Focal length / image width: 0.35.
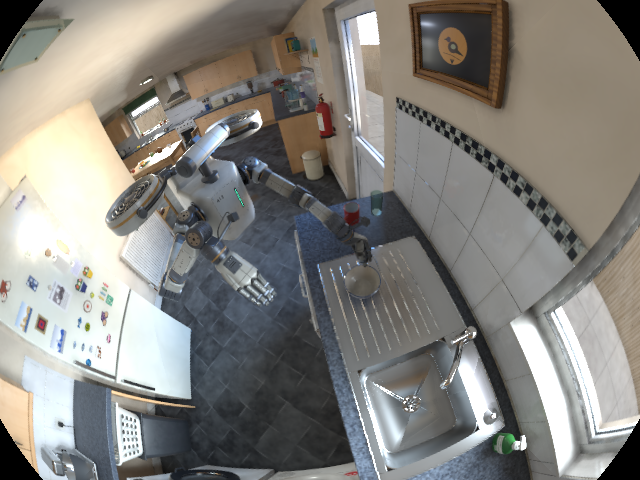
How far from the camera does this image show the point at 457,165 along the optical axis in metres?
0.61

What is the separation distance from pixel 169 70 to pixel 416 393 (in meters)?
5.76

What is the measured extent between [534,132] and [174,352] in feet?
7.66

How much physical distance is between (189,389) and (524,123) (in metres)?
2.44

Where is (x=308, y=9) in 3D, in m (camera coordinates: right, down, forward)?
(-0.113, -2.256, 1.312)

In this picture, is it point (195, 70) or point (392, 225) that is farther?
point (195, 70)

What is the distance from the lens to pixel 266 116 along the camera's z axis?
4.79 m

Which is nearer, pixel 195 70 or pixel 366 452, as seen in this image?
pixel 366 452

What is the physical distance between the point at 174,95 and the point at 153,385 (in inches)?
233.62

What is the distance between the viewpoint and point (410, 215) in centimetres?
108.3

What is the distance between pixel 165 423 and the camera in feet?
3.13

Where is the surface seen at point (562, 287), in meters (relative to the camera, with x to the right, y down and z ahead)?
(0.699, 0.137, 0.346)

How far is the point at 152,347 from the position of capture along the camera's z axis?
116.8cm

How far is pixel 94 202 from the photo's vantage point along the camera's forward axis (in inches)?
51.12

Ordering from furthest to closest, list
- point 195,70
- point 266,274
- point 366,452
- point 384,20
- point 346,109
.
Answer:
point 195,70 → point 266,274 → point 346,109 → point 384,20 → point 366,452

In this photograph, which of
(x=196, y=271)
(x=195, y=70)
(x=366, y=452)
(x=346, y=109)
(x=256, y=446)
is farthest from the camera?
(x=195, y=70)

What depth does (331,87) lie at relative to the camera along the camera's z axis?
1.73 meters

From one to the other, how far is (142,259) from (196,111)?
4771 millimetres

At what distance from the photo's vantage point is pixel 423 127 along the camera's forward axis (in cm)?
72.1

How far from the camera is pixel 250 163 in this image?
88.5 centimetres

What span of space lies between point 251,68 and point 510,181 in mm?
5710

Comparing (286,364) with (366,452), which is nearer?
(366,452)

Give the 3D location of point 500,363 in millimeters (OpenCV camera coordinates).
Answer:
(660, 452, 525)
